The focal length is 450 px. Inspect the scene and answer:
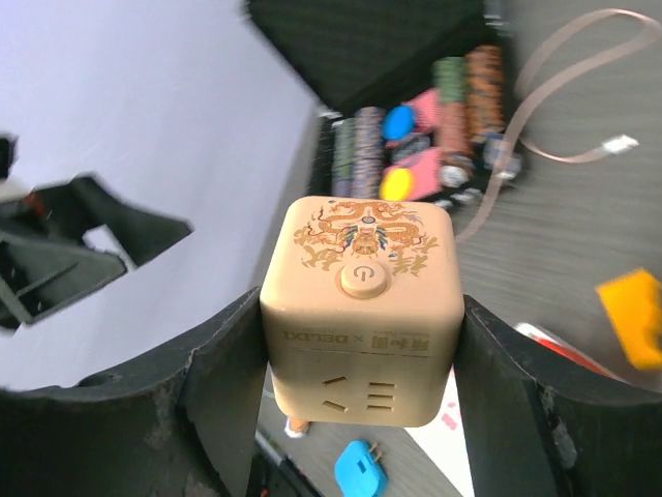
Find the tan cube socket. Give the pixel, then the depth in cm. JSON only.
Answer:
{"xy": [363, 311], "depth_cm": 11.7}

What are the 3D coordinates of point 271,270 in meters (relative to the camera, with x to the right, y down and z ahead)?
(-0.017, 0.006, 0.130)

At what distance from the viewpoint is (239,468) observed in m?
0.115

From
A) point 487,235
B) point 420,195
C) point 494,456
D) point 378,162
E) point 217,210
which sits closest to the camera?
point 494,456

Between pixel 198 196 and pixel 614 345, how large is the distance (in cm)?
72.0

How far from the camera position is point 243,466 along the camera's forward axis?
0.118 m

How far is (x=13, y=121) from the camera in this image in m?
0.690

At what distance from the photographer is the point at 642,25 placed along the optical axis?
1.315 feet

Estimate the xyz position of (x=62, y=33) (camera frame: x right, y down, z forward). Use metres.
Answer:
(-0.398, -0.320, 0.701)

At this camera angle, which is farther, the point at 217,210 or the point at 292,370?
the point at 217,210

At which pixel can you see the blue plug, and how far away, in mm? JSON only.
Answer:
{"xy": [359, 468], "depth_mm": 507}

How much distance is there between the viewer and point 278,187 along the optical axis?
3.095 ft

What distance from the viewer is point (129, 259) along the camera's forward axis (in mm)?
440

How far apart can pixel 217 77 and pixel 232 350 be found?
821mm

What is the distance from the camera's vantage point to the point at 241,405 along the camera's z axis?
0.376 ft

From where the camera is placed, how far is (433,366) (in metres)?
0.125

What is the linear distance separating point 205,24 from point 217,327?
0.832m

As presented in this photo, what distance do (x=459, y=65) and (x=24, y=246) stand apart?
47.6 centimetres

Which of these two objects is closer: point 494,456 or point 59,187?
point 494,456
